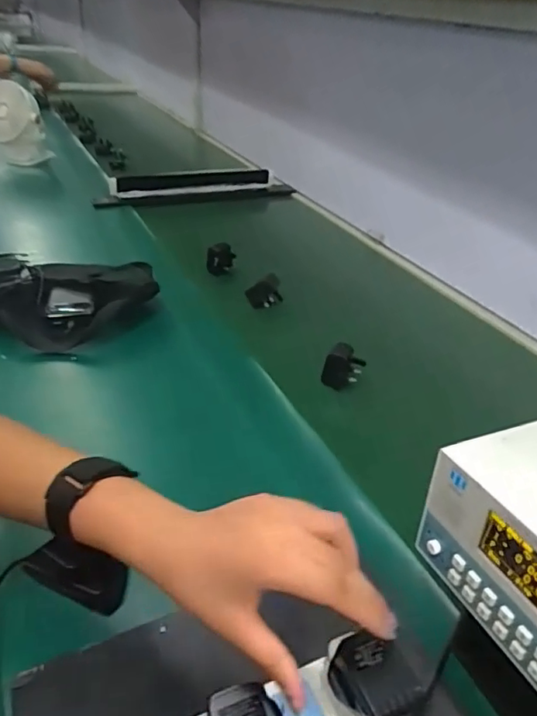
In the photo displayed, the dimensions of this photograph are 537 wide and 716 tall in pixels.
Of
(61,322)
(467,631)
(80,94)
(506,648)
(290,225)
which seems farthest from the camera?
(80,94)

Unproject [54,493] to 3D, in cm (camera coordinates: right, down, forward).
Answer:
(-13.8, 8.7, 35.3)

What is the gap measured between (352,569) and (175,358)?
46.4 centimetres

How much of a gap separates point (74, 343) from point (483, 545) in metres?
0.586

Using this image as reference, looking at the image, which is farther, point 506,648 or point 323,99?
point 323,99

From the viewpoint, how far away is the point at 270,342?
1.091m

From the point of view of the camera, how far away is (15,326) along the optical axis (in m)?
0.753

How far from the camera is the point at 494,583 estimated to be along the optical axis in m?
0.319

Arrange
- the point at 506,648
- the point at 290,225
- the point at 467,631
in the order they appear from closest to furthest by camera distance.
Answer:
the point at 506,648 < the point at 467,631 < the point at 290,225

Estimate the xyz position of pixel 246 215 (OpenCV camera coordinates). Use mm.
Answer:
(-54, -354, 1360)

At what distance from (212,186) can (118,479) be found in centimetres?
109.8

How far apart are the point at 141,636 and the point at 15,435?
18.2 centimetres

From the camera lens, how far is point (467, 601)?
33.8cm

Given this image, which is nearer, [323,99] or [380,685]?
[380,685]

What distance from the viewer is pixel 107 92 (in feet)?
8.322

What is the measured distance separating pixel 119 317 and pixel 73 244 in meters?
0.472

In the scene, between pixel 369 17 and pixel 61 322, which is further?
pixel 369 17

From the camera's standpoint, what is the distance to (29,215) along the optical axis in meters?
1.258

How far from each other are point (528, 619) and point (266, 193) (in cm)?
122.7

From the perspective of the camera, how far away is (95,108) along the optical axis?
8.468 ft

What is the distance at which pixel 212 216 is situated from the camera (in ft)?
4.355

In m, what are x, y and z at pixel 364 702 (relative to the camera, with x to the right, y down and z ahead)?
(0.056, 0.201, 0.322)

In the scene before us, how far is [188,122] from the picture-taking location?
204.1 cm
